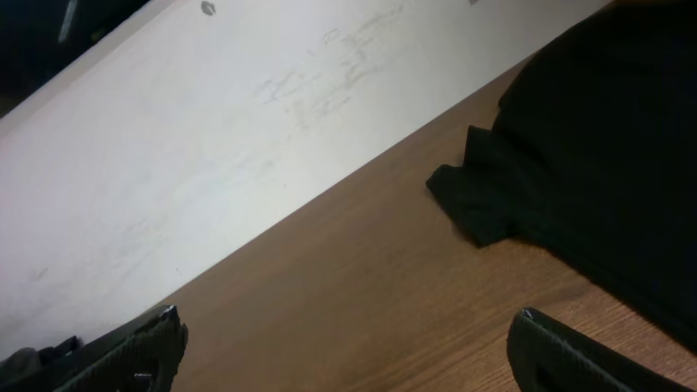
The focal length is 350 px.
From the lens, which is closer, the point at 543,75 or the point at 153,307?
the point at 543,75

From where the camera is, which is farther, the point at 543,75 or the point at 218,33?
the point at 218,33

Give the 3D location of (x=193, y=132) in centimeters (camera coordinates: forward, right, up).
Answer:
(57.0, -24.6, 10.1)

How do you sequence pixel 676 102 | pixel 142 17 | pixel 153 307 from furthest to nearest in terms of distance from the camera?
1. pixel 153 307
2. pixel 142 17
3. pixel 676 102

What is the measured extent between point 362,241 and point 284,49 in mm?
321

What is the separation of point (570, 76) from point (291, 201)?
1.501 ft

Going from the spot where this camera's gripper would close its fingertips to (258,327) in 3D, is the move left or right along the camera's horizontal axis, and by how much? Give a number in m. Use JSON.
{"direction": "left", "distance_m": 0.105}

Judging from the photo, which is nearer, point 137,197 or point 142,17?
point 142,17

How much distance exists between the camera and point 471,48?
58.7 centimetres

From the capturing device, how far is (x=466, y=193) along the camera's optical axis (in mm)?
396

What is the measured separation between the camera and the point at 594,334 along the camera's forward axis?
0.724 feet

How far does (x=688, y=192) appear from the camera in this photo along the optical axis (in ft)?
0.836

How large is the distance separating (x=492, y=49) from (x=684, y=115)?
1.125ft

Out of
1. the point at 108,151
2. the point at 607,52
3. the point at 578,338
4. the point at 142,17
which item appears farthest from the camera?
the point at 108,151

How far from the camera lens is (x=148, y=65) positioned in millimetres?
522

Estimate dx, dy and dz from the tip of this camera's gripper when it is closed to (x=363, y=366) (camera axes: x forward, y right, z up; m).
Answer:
(0.205, 0.015, -0.111)

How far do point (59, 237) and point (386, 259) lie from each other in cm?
57.1

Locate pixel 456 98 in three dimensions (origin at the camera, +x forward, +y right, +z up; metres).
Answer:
(0.617, 0.195, 0.169)

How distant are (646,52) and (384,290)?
0.377 metres

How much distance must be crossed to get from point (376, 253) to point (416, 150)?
0.216 metres

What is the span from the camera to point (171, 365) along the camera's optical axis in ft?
0.296

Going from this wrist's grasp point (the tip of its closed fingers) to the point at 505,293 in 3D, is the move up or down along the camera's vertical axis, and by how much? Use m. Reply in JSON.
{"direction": "down", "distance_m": 0.043}

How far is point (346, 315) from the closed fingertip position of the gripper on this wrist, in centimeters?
27.9

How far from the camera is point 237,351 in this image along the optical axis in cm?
41.5

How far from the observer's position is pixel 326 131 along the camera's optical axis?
604 millimetres

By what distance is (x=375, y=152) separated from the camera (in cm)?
63.2

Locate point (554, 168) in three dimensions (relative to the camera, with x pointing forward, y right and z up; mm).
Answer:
(345, 206, 26)
